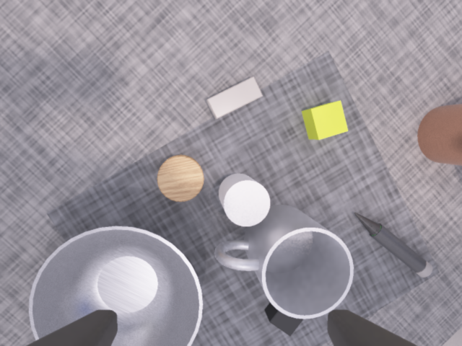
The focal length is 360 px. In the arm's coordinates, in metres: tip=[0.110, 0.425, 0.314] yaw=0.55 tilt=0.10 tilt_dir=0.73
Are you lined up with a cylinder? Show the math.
Cylinder: pixel (180, 178)
Spot straight below the gripper: (199, 190)
Gap right in the image ≈ -0.018 m
Gap up in the image ≈ 0.016 m
Image right, in the arm's axes = (cos(yaw), sin(yaw)) = (cos(0.55), sin(0.55)) = (0.853, 0.523)
Image up, in the arm's axes = (-sin(yaw), cos(yaw)) = (-0.523, 0.853)
Move = gap right × image right + gap up × image up = -0.018 × (0.853, 0.523) + 0.016 × (-0.523, 0.853) = (-0.024, 0.004) m
New position = tip + move = (0.110, 0.425) + (-0.024, 0.004) = (0.086, 0.429) m
Distance to move = √((-0.024)² + 0.004²) = 0.024 m
Lined up (within 0.02 m)? 0.024 ≥ 0.02, so no
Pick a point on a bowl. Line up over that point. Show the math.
Bowl: pixel (121, 285)
Spot straight below the gripper: (199, 190)
Gap right in the image ≈ -0.083 m
Gap up in the image ≈ -0.103 m
Image right, in the arm's axes = (cos(yaw), sin(yaw)) = (cos(0.55), sin(0.55)) = (0.853, 0.523)
Image up, in the arm's axes = (-sin(yaw), cos(yaw)) = (-0.523, 0.853)
Move = gap right × image right + gap up × image up = -0.083 × (0.853, 0.523) + (-0.103) × (-0.523, 0.853) = (-0.017, -0.131) m
New position = tip + move = (0.110, 0.425) + (-0.017, -0.131) = (0.093, 0.294) m
Distance to move = √((-0.017)² + (-0.131)²) = 0.132 m
Lined up to begin with (within 0.02 m)? 0.132 ≥ 0.02, so no
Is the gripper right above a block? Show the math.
Block: pixel (234, 97)
Spot straight below the gripper: (199, 190)
Gap right in the image ≈ 0.035 m
Gap up in the image ≈ 0.098 m
Image right, in the arm's axes = (cos(yaw), sin(yaw)) = (cos(0.55), sin(0.55)) = (0.853, 0.523)
Image up, in the arm's axes = (-sin(yaw), cos(yaw)) = (-0.523, 0.853)
Move = gap right × image right + gap up × image up = 0.035 × (0.853, 0.523) + 0.098 × (-0.523, 0.853) = (-0.021, 0.102) m
New position = tip + move = (0.110, 0.425) + (-0.021, 0.102) = (0.089, 0.527) m
Distance to move = √((-0.021)² + 0.102²) = 0.104 m
Lined up (within 0.02 m)? 0.104 ≥ 0.02, so no
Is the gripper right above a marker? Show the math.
Marker: pixel (396, 246)
Spot straight below the gripper: (199, 190)
Gap right in the image ≈ 0.220 m
Gap up in the image ≈ -0.062 m
Image right, in the arm's axes = (cos(yaw), sin(yaw)) = (cos(0.55), sin(0.55)) = (0.853, 0.523)
Image up, in the arm's axes = (-sin(yaw), cos(yaw)) = (-0.523, 0.853)
Move = gap right × image right + gap up × image up = 0.220 × (0.853, 0.523) + (-0.062) × (-0.523, 0.853) = (0.220, 0.062) m
New position = tip + move = (0.110, 0.425) + (0.220, 0.062) = (0.330, 0.487) m
Distance to move = √(0.220² + 0.062²) = 0.229 m
Lined up (within 0.02 m)? 0.229 ≥ 0.02, so no
